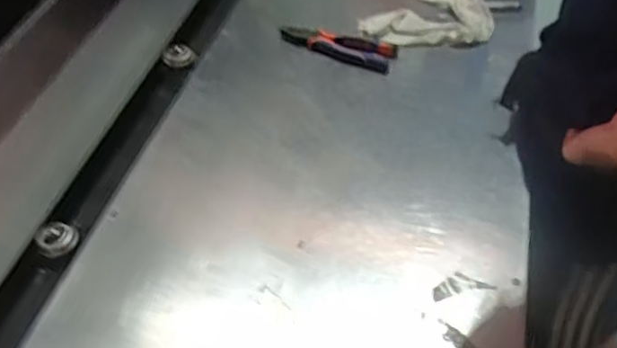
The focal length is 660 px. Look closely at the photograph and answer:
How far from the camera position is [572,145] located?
0.664m

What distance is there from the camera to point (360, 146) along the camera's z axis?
0.860m

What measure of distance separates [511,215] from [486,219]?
1.23 inches

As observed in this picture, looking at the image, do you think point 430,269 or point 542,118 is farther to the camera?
point 542,118

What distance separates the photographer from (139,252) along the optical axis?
78.2 centimetres

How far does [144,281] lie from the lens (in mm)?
761

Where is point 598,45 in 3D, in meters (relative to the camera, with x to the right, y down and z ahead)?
(0.325, -0.144, 0.725)

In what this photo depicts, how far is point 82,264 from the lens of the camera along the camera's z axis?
2.521 ft

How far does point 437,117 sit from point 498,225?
0.178 m

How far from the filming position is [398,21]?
3.277 feet

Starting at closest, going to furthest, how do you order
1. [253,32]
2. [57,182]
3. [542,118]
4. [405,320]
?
[405,320] → [542,118] → [57,182] → [253,32]

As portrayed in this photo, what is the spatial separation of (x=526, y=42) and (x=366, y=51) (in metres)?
0.317

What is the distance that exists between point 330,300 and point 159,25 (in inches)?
20.48

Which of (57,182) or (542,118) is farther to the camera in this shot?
(57,182)

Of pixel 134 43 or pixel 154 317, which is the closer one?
pixel 154 317

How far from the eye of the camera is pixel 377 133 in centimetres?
87.2

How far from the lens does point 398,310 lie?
2.398 feet

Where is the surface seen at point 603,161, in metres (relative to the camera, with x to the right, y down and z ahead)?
(0.282, -0.012, 0.625)

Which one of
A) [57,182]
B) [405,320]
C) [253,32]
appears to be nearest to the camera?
[405,320]

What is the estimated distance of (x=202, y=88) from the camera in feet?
3.140

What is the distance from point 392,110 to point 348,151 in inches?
3.64

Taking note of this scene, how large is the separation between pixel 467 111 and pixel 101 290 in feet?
1.660

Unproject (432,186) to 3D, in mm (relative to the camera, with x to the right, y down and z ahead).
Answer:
(153, 15, 812)
